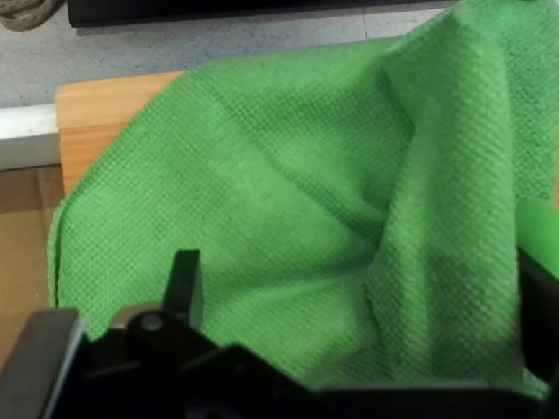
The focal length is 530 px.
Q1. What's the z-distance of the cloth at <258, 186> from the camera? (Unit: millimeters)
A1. Roughly 190 millimeters

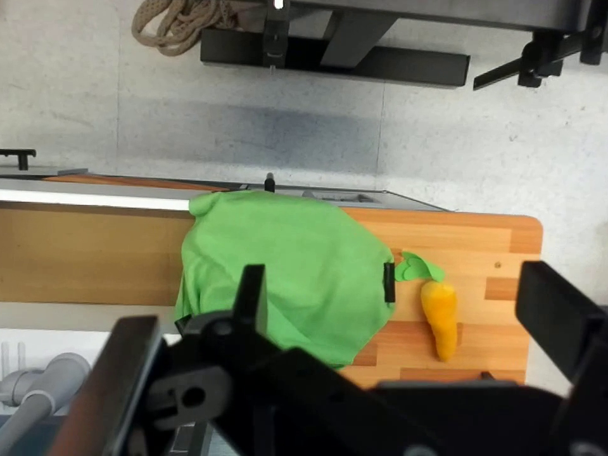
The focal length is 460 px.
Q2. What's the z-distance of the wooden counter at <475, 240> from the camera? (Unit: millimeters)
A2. Roughly 566 millimeters

